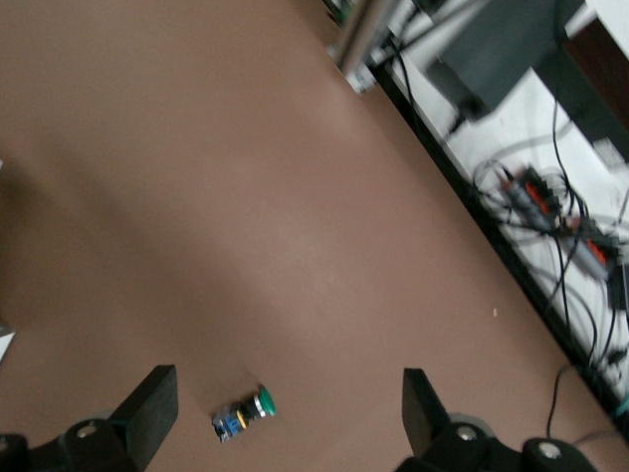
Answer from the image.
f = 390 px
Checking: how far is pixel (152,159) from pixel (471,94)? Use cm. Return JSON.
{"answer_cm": 46.4}

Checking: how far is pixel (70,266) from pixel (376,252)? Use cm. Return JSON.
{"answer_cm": 41.7}

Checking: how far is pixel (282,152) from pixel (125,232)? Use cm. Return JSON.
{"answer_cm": 23.8}

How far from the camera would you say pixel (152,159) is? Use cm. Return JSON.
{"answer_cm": 52.4}

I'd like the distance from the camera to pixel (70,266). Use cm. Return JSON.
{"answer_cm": 50.4}

